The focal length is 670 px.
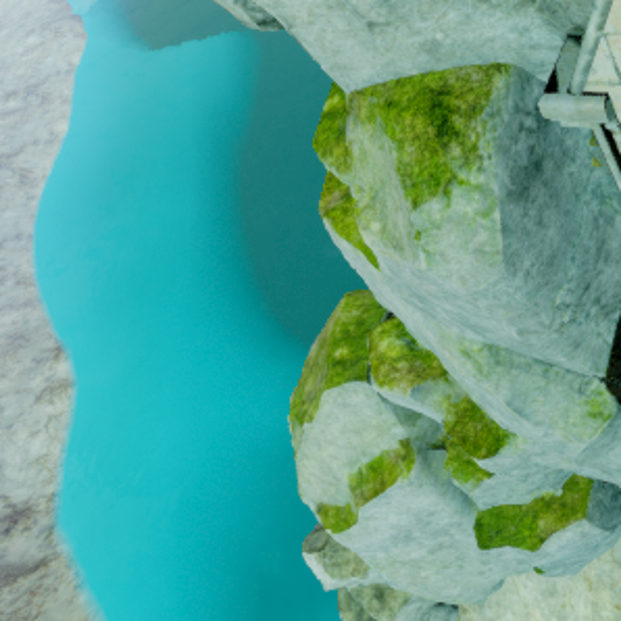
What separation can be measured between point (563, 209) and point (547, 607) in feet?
39.9

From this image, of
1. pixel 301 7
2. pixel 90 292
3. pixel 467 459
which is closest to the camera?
pixel 301 7

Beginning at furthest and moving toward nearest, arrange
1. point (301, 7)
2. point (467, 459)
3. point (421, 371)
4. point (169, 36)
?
point (169, 36) → point (467, 459) → point (421, 371) → point (301, 7)

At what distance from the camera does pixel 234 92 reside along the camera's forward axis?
4147 centimetres

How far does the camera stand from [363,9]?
4289 mm

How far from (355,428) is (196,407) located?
17196mm

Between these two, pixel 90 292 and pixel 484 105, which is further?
pixel 90 292

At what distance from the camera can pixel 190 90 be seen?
41.8 metres

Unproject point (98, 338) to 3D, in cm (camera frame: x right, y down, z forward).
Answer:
(-958, 95, 3356)

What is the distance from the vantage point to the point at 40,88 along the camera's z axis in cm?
4833

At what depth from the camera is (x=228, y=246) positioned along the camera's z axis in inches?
1405

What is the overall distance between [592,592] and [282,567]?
13.8m

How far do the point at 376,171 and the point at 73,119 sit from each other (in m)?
44.3

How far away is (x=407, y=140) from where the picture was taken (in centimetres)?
500

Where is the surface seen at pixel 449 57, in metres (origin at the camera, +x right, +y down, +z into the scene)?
(1.05, -1.92, 4.72)

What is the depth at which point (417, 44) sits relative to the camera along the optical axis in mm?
4612

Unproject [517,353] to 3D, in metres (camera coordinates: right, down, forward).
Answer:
(2.28, 0.44, 7.21)

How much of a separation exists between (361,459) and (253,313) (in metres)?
20.3

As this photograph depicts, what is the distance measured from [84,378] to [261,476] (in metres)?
10.1

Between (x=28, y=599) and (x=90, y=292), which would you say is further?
(x=90, y=292)

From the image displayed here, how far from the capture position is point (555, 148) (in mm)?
5190

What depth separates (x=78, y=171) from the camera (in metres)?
43.1

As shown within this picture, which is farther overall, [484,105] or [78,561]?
[78,561]
